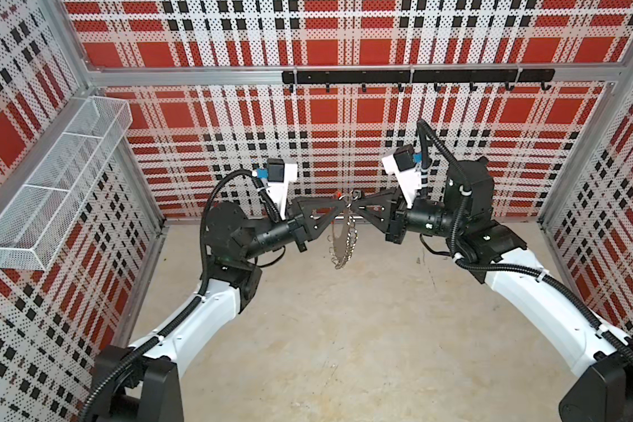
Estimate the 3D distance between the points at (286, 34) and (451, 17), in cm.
34.6
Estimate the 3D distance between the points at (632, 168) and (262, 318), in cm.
93.1
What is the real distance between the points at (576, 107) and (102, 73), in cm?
110.8
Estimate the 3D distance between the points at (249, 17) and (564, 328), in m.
0.820
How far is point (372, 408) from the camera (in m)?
0.882
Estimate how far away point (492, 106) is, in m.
1.016
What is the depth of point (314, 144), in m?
1.105
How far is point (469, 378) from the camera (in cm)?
92.6
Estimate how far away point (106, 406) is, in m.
0.463
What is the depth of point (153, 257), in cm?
119.6
